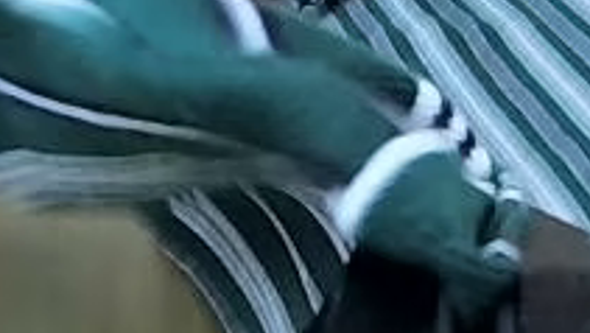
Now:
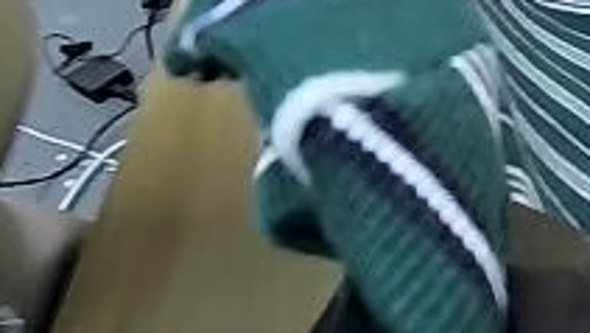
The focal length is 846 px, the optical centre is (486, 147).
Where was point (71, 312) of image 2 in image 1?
out of view
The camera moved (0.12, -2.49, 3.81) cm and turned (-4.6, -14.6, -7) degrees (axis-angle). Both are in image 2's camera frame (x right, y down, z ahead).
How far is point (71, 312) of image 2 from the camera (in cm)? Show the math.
In image 1: out of view, so can't triangulate
Depth ≈ 23.0 cm
